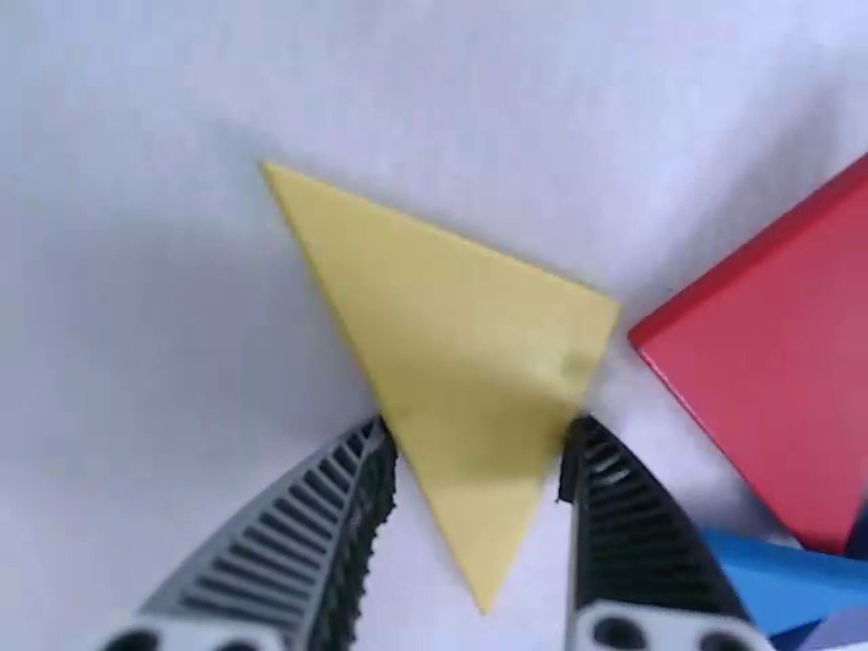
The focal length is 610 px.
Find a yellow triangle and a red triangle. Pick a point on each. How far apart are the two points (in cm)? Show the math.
Yellow triangle: pixel (448, 368), depth ≈ 11.6 cm
Red triangle: pixel (773, 368), depth ≈ 11.4 cm
Offset in the image plane ≈ 6.0 cm
Depth offset = 11.6 − 11.4 = 0.2 cm
Straight-line distance = √(offset in the image plane² + depth offset²) = √(6.0² + 0.2²) = 6.0 cm
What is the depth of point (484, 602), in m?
0.126
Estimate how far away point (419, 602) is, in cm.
12.5
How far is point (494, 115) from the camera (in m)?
0.108
